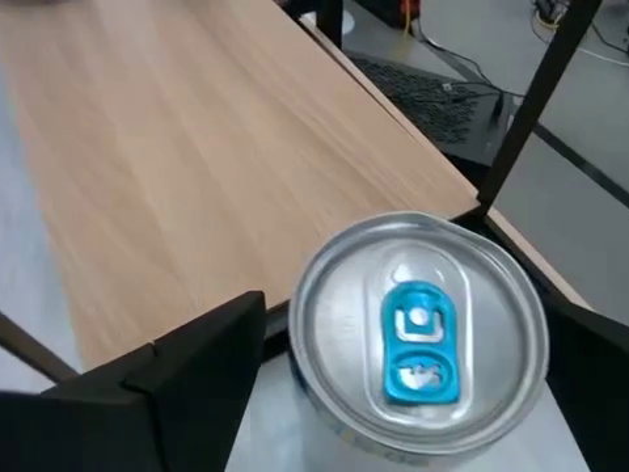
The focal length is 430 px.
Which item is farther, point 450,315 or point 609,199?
point 609,199

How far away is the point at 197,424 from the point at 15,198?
27.5 centimetres

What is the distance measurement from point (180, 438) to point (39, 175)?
0.214m

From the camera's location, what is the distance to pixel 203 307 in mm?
187

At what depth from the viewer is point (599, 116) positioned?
1865 millimetres

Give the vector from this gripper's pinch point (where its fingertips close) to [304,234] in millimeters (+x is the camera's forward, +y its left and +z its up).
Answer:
(106, 27, 20)

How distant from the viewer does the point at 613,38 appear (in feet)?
7.708

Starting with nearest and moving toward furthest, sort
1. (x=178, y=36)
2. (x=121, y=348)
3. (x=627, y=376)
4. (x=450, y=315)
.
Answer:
1. (x=627, y=376)
2. (x=450, y=315)
3. (x=121, y=348)
4. (x=178, y=36)

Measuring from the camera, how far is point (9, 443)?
0.041 m

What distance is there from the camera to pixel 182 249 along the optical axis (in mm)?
206

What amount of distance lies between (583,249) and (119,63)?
1.502 m

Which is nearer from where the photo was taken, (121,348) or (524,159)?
(121,348)

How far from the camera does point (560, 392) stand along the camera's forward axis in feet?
0.288

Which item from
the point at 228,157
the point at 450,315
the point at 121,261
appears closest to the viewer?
the point at 450,315

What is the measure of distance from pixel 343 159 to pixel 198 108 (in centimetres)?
9.8

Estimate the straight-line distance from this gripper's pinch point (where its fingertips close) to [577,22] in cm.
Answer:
12.1

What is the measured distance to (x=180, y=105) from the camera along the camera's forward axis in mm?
274

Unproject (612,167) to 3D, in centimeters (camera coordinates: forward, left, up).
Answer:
(163.7, -123.1, 28.5)

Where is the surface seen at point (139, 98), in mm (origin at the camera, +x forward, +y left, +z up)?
(277, 107, 85)

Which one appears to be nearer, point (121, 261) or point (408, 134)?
point (121, 261)

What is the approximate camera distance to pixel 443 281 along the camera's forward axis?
9.5 cm

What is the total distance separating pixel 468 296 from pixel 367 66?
0.897m

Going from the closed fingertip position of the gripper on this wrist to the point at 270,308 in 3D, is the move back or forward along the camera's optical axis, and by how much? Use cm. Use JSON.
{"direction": "forward", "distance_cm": 8.2}

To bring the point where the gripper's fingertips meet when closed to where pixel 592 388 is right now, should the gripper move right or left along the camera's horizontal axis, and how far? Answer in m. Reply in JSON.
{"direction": "right", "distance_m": 0.031}

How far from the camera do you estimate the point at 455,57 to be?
2153 millimetres

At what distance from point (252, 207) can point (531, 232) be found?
142.2 cm

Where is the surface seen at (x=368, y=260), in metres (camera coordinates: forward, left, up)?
(0.098, -0.013, -0.006)
